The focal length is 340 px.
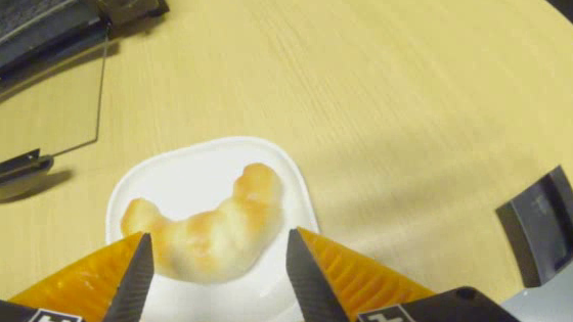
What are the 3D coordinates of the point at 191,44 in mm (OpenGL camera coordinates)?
(-81, 115, -261)

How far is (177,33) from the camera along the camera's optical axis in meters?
0.271

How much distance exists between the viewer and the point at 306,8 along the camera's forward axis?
0.852 feet

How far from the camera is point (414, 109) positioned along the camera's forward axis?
20.5cm

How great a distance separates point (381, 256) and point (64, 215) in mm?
218

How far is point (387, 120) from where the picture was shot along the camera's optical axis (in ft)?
0.673

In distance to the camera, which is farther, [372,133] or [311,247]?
[372,133]

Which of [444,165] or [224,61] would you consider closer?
[444,165]

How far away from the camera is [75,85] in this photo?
0.865 feet

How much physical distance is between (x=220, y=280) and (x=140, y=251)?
0.060 meters

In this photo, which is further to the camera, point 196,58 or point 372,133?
point 196,58

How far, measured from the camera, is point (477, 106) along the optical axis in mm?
199

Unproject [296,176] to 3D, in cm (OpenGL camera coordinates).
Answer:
(0.6, -1.0, -19.6)

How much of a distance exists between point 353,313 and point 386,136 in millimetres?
138

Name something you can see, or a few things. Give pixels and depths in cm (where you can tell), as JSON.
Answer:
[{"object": "white plate", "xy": [272, 302], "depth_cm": 16.6}, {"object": "counter", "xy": [375, 41], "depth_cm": 23.4}, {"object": "open electric oven", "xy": [6, 5]}]

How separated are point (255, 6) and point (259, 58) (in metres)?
0.077

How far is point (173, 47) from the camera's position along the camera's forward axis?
262 mm

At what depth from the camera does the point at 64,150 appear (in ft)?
0.747
